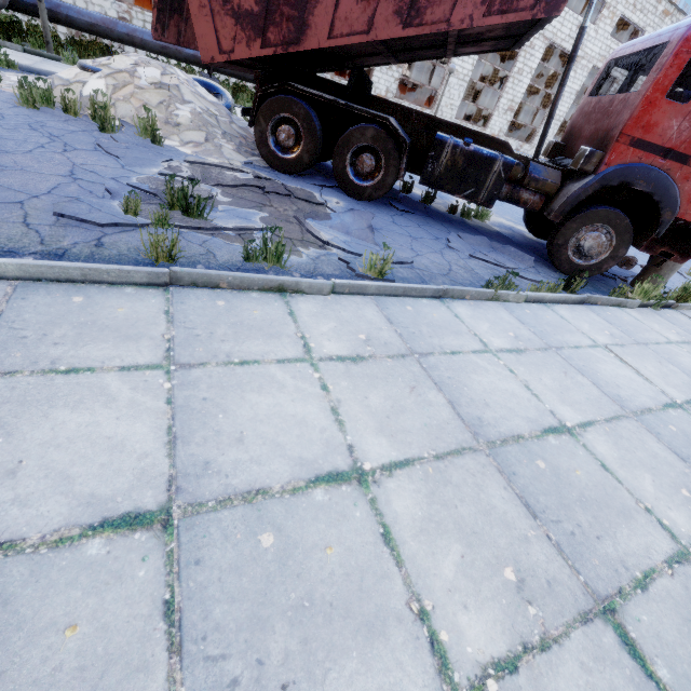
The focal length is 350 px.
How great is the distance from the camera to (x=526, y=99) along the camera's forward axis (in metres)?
31.0

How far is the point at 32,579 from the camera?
4.29ft

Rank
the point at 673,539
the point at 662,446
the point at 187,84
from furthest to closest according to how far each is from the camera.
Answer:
1. the point at 187,84
2. the point at 662,446
3. the point at 673,539

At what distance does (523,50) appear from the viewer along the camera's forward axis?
20.5 m

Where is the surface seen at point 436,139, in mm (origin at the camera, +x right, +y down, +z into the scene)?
(1509, -3402, 5715)

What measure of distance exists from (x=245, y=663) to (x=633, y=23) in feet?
116

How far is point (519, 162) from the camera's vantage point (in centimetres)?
612

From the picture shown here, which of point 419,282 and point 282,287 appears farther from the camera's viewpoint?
point 419,282

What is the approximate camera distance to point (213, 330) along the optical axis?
8.80 feet

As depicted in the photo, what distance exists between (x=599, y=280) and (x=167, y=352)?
8202 millimetres

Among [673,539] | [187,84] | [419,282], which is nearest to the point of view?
[673,539]

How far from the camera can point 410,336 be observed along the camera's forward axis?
341 centimetres

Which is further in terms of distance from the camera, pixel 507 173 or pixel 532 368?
pixel 507 173

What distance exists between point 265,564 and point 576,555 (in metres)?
1.78

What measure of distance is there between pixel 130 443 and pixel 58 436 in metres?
0.33

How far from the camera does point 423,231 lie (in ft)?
21.1

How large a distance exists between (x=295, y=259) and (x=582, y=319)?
427 cm

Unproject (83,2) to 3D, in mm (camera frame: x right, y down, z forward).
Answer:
(-10272, -13449, 13555)

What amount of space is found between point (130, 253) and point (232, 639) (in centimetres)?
316

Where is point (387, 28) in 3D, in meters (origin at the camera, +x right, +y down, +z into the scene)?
(0.62, -4.71, 5.14)

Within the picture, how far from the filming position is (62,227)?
10.6ft

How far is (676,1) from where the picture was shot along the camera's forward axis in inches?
853

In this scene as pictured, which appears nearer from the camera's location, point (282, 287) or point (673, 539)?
point (673, 539)
